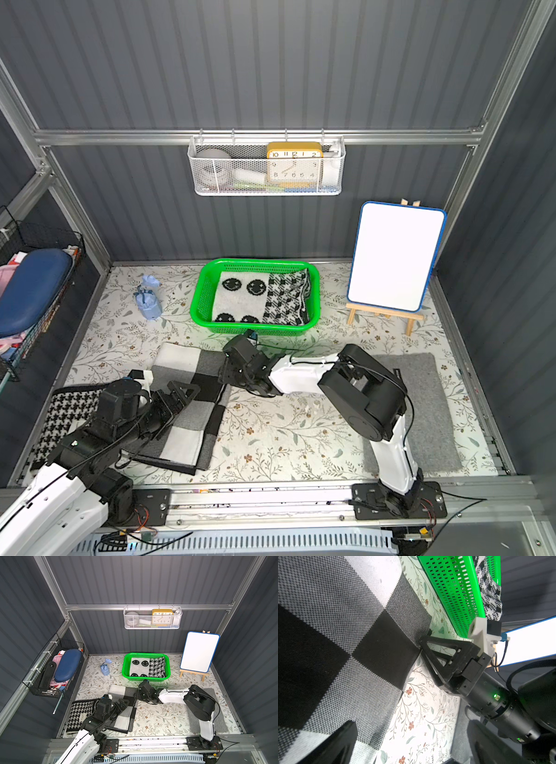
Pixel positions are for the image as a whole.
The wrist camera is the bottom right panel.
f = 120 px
what sideways move puts the gripper in line with the scarf at x=334, y=636?
Options: right 8 cm | left 8 cm
Answer: left 8 cm
Robot self-check: advance 3.5 cm in gripper direction; still short of the scarf at x=334, y=636?
Options: Yes | No
Answer: Yes
